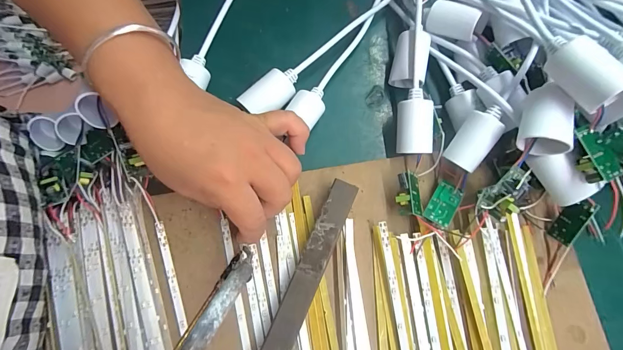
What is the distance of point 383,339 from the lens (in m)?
0.24

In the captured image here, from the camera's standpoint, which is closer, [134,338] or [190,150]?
[190,150]

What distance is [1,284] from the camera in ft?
0.56

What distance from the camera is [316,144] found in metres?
0.28

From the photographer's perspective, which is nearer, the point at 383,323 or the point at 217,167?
the point at 217,167

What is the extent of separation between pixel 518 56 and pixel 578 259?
174 mm

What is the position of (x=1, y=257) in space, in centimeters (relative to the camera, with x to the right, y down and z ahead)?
(-16.9, 4.5, 17.5)

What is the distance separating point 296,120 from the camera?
23.8 centimetres

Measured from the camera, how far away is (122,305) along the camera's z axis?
0.767 ft

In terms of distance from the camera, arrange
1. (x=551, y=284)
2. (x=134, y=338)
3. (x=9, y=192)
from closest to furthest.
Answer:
1. (x=9, y=192)
2. (x=134, y=338)
3. (x=551, y=284)

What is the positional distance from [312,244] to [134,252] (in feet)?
0.43

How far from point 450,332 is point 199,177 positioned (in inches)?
8.19

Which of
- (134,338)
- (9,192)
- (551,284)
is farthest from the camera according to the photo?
(551,284)

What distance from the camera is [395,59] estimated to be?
280 mm

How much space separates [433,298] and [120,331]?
0.752 ft

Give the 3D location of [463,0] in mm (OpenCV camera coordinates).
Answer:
(126, -144, 266)

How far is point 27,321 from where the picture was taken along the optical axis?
0.19 metres

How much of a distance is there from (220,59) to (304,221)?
0.530 feet

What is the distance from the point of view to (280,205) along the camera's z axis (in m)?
0.23

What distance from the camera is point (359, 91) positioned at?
293 mm

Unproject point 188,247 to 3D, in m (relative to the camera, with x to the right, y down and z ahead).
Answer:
(-0.096, 0.057, 0.251)

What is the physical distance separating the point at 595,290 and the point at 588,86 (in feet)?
0.58

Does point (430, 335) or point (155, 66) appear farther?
point (430, 335)
